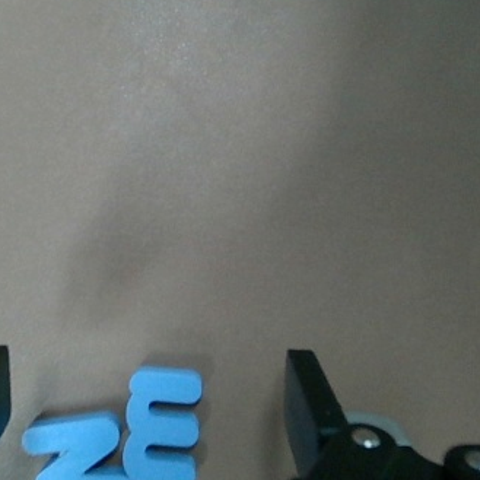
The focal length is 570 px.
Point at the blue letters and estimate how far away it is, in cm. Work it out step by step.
Pixel: (126, 458)
Endpoints: (38, 475), (195, 417)
Size in pixels = √((195 - 38)² + (475 - 417)²) = 167 px
Actual size ≈ 5.4 cm
Depth = focal length × actual size / size in pixels = 570 × 5.4 / 167 = 18.4 cm
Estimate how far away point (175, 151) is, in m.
0.20
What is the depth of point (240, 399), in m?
0.19
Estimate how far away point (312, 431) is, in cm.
12.0
